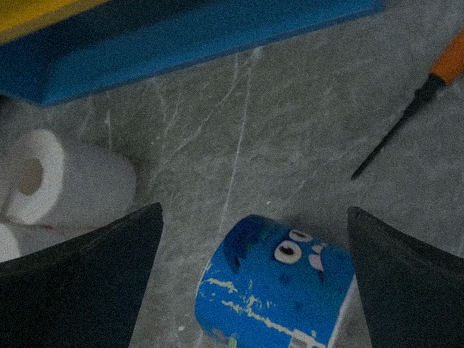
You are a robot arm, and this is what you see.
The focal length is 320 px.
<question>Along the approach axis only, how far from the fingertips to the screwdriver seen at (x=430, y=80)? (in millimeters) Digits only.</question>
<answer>176</answer>
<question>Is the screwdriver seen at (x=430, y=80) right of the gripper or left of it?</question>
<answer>right</answer>
